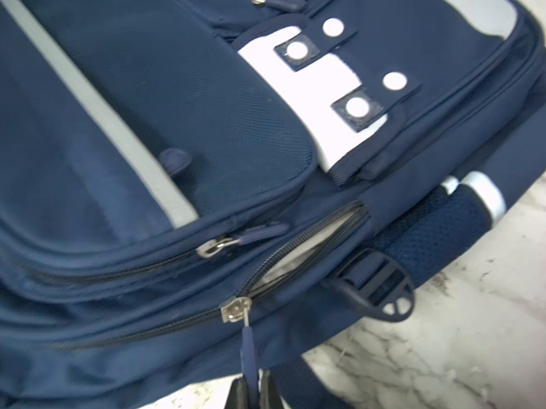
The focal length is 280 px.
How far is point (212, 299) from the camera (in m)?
0.123
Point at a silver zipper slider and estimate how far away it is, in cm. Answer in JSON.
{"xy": [235, 310], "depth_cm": 11.5}
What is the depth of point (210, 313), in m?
0.124
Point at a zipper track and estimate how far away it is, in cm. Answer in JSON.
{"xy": [200, 318], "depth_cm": 12.3}
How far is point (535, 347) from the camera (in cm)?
16.4
